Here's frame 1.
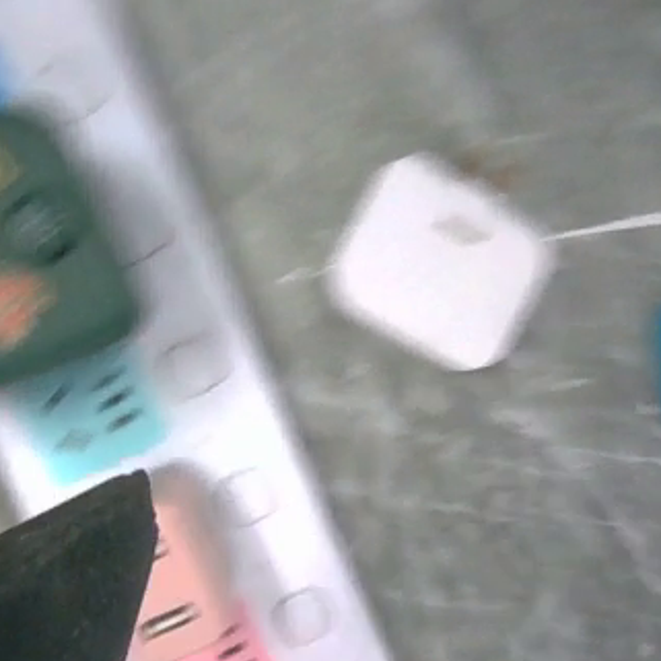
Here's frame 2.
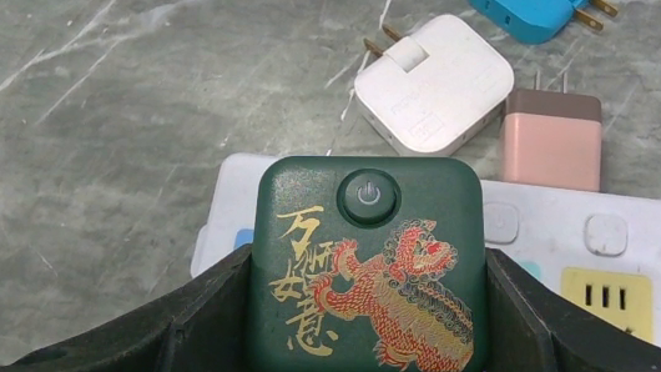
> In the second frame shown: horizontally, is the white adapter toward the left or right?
right
